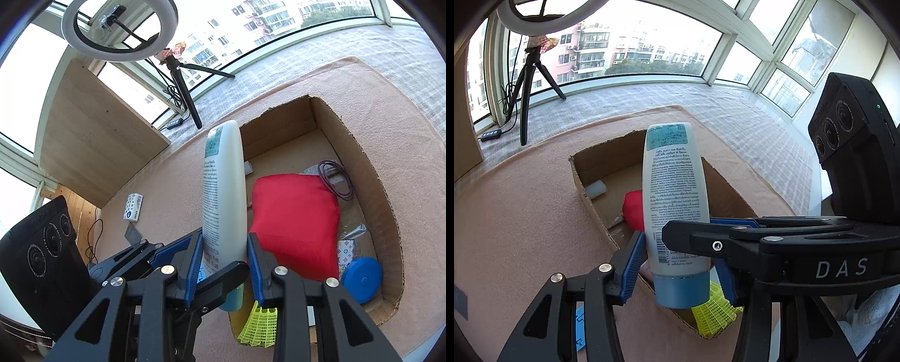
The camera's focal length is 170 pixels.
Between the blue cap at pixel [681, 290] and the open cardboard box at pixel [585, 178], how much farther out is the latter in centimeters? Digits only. 13.8
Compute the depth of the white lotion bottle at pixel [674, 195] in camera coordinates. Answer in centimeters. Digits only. 11.5
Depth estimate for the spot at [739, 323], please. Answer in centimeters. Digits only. 19.3
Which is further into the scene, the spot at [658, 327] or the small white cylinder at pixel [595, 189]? small white cylinder at pixel [595, 189]
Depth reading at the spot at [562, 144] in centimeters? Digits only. 27.8
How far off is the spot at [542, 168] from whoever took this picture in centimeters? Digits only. 23.4
